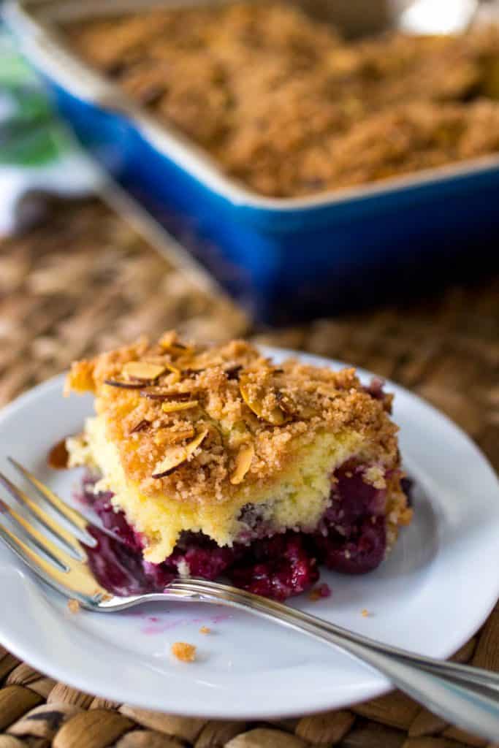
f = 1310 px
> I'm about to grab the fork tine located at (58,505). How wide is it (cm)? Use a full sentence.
The real-world width of the fork tine located at (58,505) is close to 0.3 cm.
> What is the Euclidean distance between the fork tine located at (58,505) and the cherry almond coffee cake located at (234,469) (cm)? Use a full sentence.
Between the fork tine located at (58,505) and the cherry almond coffee cake located at (234,469), the distance is 6.1 cm.
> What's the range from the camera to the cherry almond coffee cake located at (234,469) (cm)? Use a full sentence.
The cherry almond coffee cake located at (234,469) lies at roughly 34.9 cm from the camera.
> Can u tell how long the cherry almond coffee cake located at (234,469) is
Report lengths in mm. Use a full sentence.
The physical length of the cherry almond coffee cake located at (234,469) comes to roughly 95 mm.
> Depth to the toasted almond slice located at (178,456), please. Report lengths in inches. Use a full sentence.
The depth of the toasted almond slice located at (178,456) is 13.7 in.
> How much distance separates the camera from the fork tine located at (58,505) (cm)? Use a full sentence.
Seen from the camera, the fork tine located at (58,505) lies at a depth of 37.9 cm.
